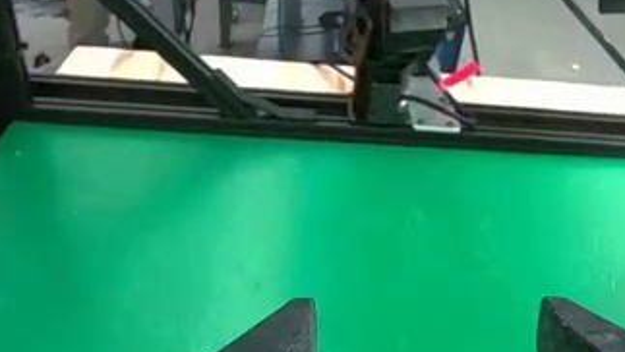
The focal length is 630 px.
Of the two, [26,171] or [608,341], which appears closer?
[608,341]

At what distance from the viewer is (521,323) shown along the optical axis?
453 mm

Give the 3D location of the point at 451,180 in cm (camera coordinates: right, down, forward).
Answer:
(13.9, 0.5, 61.7)

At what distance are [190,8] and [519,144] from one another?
1469 millimetres

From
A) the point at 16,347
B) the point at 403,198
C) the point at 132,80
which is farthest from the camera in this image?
the point at 132,80

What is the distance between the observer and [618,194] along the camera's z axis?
0.607 m

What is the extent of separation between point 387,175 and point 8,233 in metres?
0.331

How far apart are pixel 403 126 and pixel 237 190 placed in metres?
0.194

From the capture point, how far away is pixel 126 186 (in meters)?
0.584

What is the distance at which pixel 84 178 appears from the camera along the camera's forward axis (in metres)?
0.593

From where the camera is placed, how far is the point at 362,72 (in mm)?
634

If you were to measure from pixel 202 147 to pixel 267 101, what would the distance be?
8.7cm

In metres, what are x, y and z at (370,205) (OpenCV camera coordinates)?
(0.054, 0.028, 0.576)

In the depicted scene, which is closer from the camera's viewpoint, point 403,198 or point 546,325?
point 546,325

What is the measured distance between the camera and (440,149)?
0.668 meters

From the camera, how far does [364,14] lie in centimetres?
59.8

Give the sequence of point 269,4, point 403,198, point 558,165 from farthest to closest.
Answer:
point 269,4
point 558,165
point 403,198

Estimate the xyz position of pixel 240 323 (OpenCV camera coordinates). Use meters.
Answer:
(-0.050, 0.105, 0.448)

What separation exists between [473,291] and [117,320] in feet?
0.866

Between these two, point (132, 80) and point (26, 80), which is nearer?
point (26, 80)

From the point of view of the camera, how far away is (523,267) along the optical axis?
507mm

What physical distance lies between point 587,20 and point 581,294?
338.9 centimetres

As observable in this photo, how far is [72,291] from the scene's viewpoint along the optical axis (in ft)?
1.549
